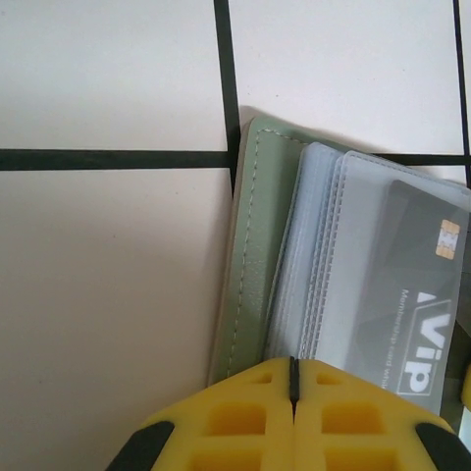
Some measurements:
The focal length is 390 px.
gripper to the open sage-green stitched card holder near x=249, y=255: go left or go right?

Left.

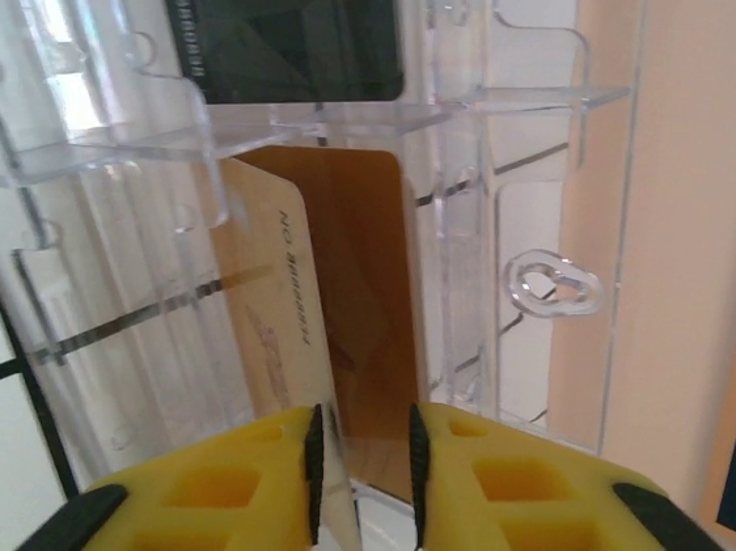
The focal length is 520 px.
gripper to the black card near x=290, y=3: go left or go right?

Left.

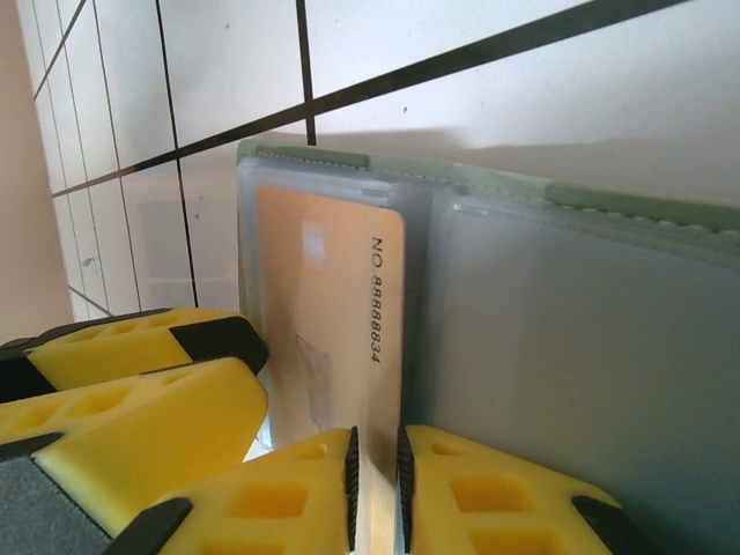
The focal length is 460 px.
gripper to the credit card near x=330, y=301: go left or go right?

Left.

